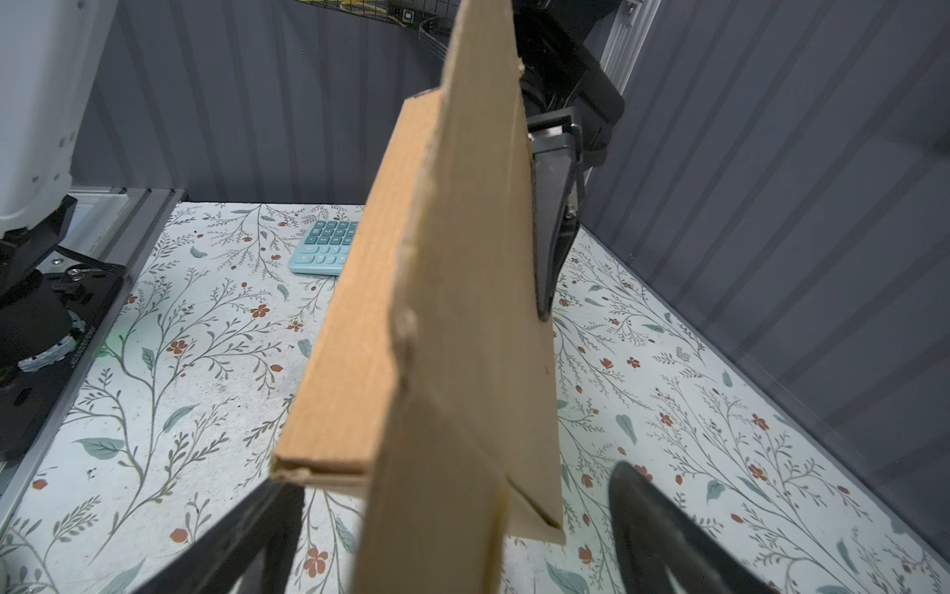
Laterally, the calculator lies away from the gripper tips by 0.19 m to the left.
